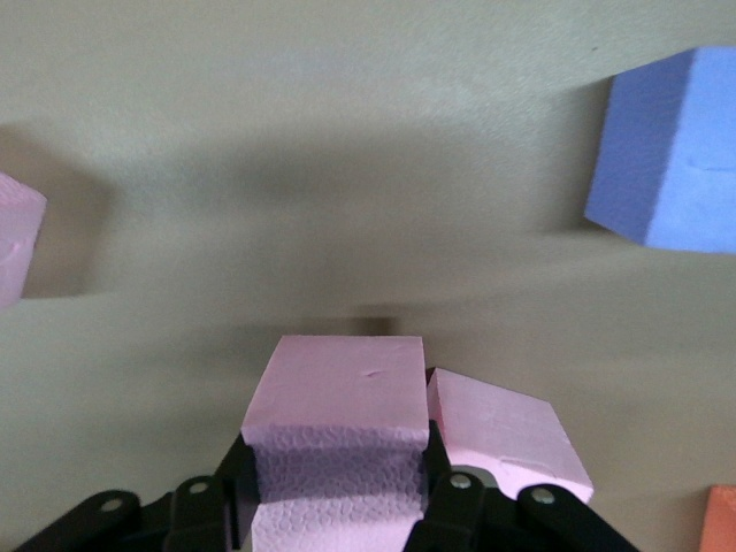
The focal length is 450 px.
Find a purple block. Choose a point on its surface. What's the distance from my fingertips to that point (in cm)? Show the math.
Where the fingertips would meet: at (340, 439), depth ≈ 16.4 cm
Purple block: at (675, 148), depth ≈ 13.2 cm
Ahead = object depth - fingertip depth = 13.2 - 16.4 = -3.2 cm
Right of the fingertips ≈ 10.2 cm
Down from the fingertips ≈ -9.8 cm
Total distance = √(ahead² + right² + down²) = √((-3.2)² + 10.2² + (-9.8)²) = 14.5 cm
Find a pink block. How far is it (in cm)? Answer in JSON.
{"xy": [337, 443], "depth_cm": 13.3}
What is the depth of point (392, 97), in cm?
18.9
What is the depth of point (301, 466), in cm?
13.5
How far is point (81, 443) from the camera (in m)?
0.265
